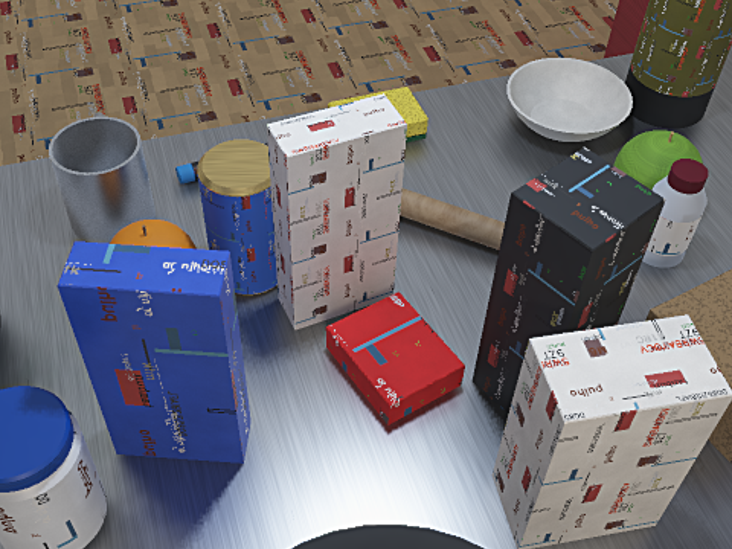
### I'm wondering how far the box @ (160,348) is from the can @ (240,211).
6.5 inches

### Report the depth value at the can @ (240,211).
27.0 inches

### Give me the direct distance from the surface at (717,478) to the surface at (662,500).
3.3 inches

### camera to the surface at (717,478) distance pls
25.8 inches

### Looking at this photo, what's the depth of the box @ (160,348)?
21.7 inches

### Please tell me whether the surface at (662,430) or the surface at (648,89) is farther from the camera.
the surface at (648,89)

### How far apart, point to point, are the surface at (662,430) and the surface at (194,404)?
11.8 inches

